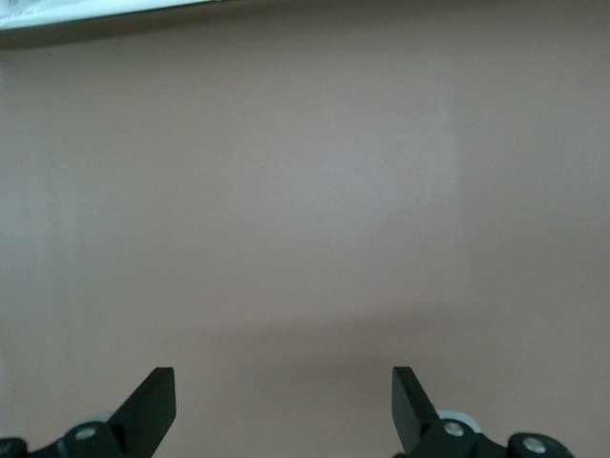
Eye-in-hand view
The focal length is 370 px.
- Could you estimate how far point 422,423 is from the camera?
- roughly 4.5 inches
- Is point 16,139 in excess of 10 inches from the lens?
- yep
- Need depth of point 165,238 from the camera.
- roughly 23.0 inches
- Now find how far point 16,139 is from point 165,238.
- roughly 12.1 inches
